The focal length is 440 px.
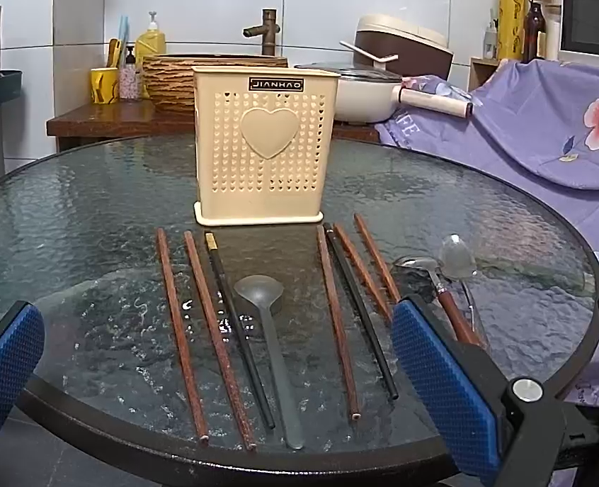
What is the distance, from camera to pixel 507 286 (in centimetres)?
36.8

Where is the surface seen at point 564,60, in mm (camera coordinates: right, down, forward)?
(805, -479, 1019)

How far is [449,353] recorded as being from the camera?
0.093 meters

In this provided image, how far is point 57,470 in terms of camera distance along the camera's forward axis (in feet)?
2.605

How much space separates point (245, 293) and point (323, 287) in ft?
0.213

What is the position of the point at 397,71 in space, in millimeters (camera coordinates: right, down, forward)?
(290, -466, 1137)

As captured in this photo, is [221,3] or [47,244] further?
[221,3]

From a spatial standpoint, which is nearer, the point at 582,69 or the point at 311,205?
the point at 311,205

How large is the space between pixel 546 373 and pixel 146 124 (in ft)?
2.981

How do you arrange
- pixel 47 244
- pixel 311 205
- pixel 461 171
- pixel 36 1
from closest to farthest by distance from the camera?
1. pixel 47 244
2. pixel 311 205
3. pixel 461 171
4. pixel 36 1

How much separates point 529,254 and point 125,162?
1.862ft

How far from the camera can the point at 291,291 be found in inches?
13.31

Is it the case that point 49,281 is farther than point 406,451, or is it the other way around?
point 49,281

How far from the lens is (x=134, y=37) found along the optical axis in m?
1.215

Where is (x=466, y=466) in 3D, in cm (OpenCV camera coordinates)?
(3.6, 4.6, 7.6)

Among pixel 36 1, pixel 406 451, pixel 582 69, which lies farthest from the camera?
pixel 582 69

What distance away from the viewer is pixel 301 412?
0.225 metres

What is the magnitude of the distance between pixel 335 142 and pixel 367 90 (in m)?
0.191

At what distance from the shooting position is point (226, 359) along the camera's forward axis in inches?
10.17

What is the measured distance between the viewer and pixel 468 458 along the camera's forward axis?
76 millimetres

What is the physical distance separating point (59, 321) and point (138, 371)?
7.7 cm

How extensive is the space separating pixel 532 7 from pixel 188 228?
1.252m

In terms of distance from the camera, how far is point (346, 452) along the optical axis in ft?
0.655
